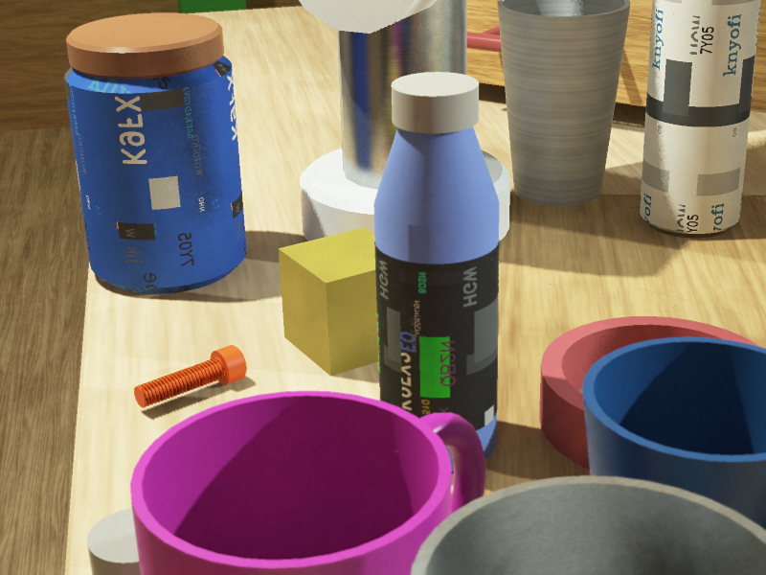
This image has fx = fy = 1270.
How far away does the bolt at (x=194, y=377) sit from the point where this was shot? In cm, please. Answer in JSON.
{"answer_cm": 53.2}
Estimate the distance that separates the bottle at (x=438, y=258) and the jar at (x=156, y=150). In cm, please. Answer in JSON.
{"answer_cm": 20.8}
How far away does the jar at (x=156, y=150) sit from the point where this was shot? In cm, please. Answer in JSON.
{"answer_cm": 59.6}
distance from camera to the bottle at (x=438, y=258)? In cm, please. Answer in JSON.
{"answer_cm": 43.8}
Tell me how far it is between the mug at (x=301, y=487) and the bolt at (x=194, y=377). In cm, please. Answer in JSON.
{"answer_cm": 16.4}
